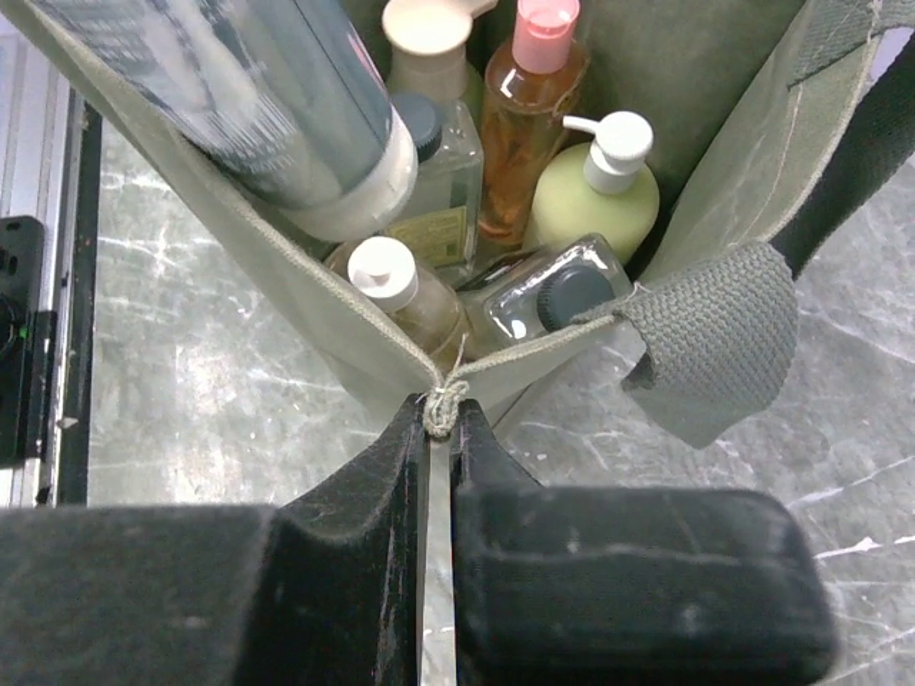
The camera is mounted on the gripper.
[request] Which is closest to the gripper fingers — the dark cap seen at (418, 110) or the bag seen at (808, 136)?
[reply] The bag.
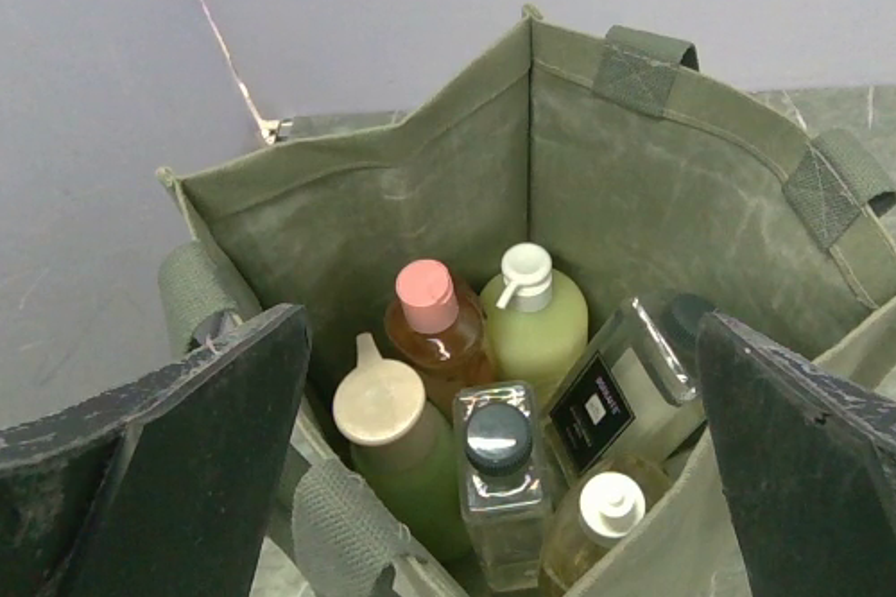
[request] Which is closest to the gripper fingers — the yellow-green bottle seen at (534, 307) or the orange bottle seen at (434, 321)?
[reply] The orange bottle.
